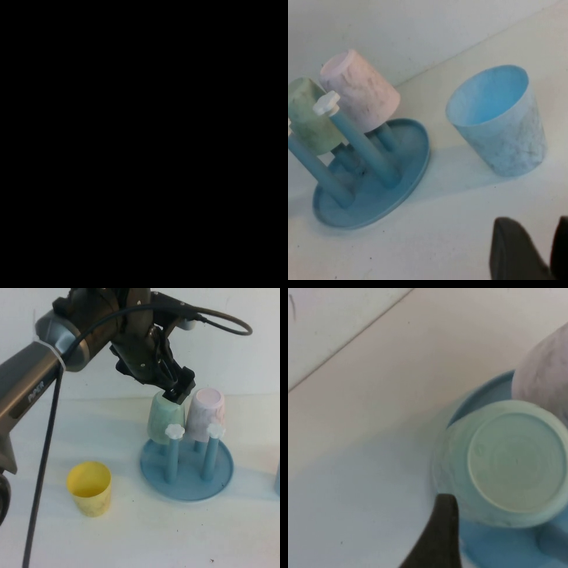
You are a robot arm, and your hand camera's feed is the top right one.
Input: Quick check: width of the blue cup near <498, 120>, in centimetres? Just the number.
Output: 7.1
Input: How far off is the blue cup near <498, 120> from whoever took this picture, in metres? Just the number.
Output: 0.301
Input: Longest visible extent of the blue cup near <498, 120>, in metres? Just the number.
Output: 0.109
